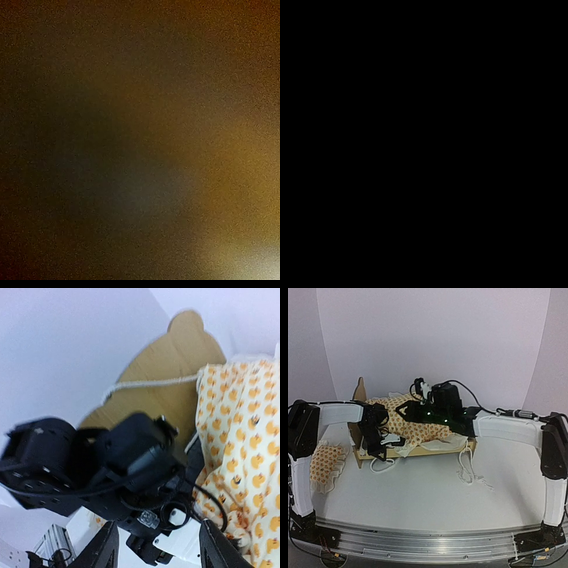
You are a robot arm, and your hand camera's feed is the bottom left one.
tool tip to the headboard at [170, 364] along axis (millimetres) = 292
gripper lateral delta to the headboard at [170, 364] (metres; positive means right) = 0.02
